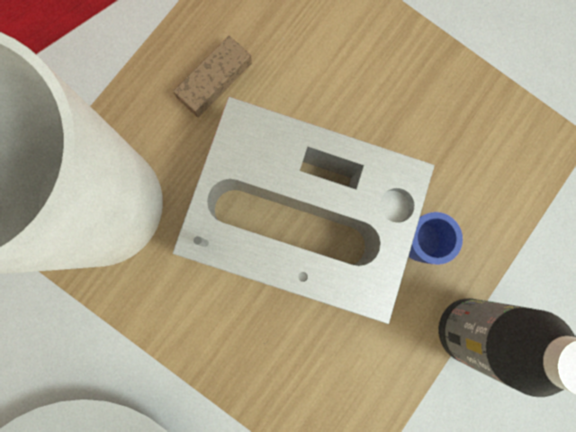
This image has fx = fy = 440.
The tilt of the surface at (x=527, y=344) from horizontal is 62°.
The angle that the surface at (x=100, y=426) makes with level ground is 29°.
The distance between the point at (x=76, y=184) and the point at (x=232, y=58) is 21cm.
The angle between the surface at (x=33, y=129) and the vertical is 1°.
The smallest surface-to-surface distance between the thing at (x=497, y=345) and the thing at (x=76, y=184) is 25cm.
